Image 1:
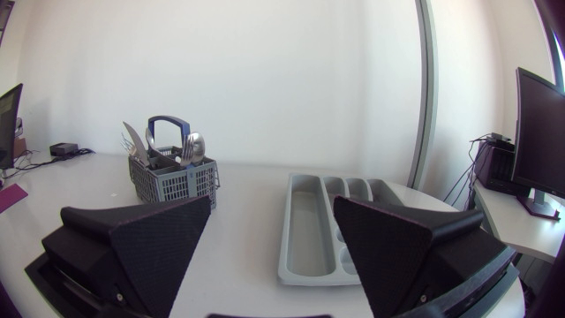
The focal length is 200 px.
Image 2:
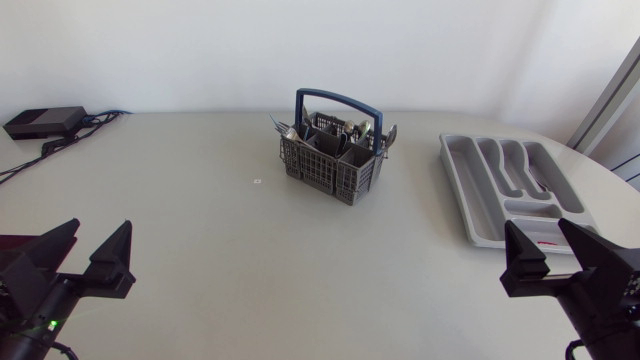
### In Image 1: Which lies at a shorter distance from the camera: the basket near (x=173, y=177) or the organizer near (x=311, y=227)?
It's the basket.

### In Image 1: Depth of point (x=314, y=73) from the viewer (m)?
Estimated at 0.742m.

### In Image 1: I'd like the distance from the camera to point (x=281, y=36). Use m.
Roughly 0.704m.

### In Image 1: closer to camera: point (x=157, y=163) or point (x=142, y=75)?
Point (x=157, y=163) is closer.

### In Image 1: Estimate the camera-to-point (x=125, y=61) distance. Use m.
0.696m from the camera.

